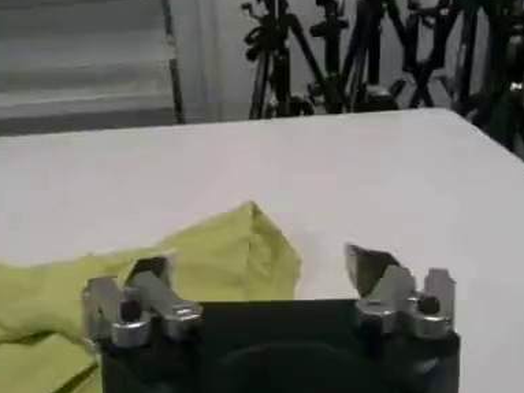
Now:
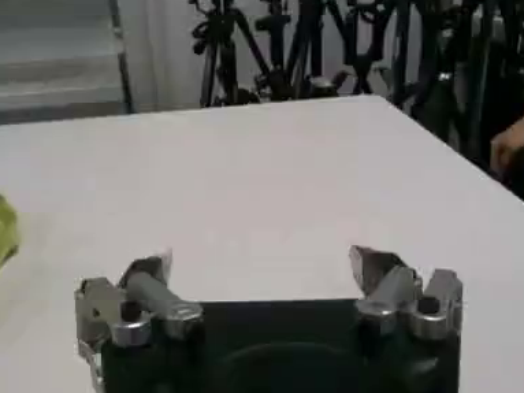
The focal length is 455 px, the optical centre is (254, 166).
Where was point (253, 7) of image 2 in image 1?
[309, 12]
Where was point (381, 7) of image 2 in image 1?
[445, 11]
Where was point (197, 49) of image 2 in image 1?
[250, 56]
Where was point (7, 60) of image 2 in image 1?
[63, 65]
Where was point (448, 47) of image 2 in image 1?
[517, 55]
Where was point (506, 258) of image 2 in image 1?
out of view
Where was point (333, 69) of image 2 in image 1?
[391, 76]
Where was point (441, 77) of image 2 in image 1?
[512, 87]
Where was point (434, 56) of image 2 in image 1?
[502, 65]
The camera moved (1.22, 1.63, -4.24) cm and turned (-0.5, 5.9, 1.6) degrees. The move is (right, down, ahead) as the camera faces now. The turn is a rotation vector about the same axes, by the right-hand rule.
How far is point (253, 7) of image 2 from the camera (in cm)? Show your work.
Same point in image 1: (309, 12)
Lens distortion: small
With the camera's turn undone = (309, 12) rotated by (0.5, -5.9, -1.6) degrees = (258, 8)
Disparity in x = 258 - 253 = 5 px, too small to triangulate
Depth by eye ≈ 159.9 cm
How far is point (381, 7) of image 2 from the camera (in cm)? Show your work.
Same point in image 1: (445, 11)
Lens distortion: small
With the camera's turn undone = (445, 11) rotated by (0.5, -5.9, -1.6) degrees = (388, 8)
Disparity in x = 388 - 381 = 7 px, too small to triangulate
Depth by eye ≈ 140.0 cm
